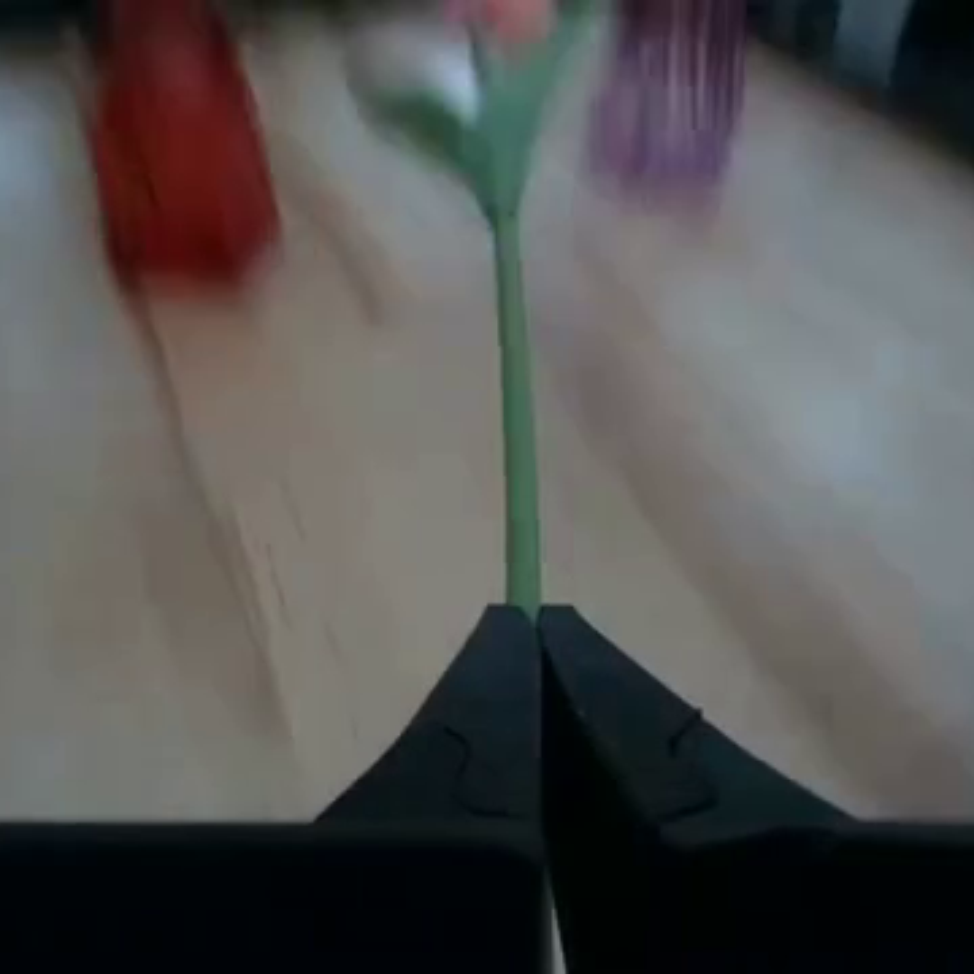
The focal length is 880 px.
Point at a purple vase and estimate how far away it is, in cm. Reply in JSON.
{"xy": [669, 96], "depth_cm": 36.5}
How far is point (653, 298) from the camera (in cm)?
32.5
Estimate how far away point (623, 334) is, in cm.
30.8
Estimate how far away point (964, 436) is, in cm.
27.7
